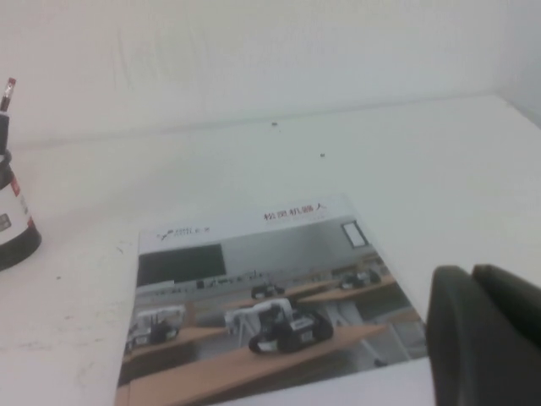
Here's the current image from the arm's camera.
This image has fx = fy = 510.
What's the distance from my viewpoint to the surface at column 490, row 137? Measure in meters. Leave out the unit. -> 0.606
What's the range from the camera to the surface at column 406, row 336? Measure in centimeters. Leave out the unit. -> 35.8
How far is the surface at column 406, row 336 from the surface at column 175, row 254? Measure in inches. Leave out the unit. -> 8.9
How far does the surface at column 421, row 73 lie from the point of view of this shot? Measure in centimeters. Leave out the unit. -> 72.0
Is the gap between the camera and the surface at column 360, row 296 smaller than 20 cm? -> No
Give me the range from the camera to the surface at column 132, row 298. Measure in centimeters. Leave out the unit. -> 43.6
